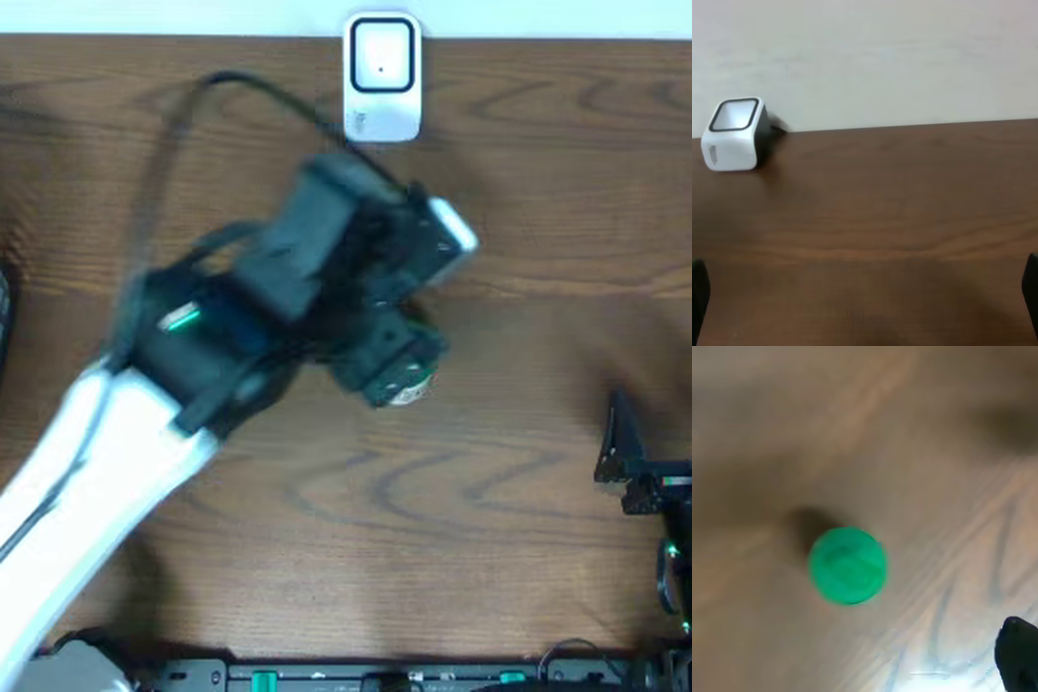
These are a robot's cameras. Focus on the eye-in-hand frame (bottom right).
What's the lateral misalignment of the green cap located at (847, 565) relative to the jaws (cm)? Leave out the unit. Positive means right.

1.3

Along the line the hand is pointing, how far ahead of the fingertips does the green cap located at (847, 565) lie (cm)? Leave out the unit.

17.4

